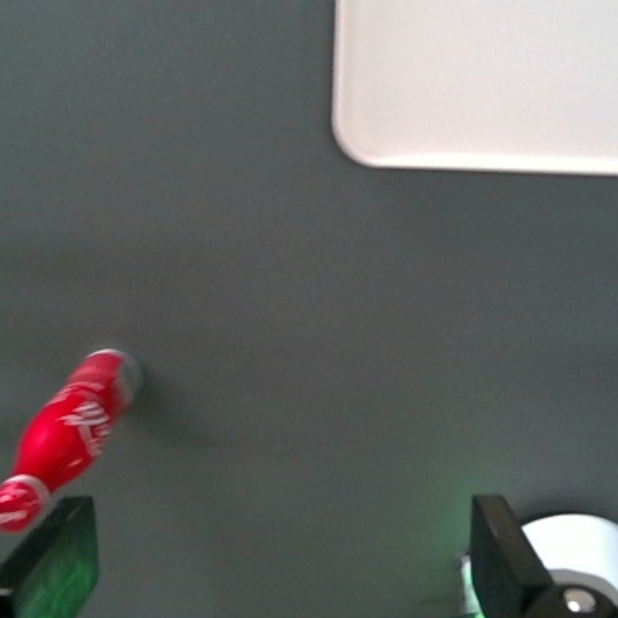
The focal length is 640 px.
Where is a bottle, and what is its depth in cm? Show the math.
Pixel: (68, 432)
Edges: (35, 418), (89, 465)
Size in the image = sqrt((89 - 35)**2 + (465 - 418)**2) = 72 px
Physical size ~ 5.1 cm
Depth = focal length * physical size / size in the image = 640 * 5.1 / 72 = 45.3 cm
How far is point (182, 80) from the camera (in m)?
0.452
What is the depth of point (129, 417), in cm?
56.4
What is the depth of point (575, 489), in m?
0.591
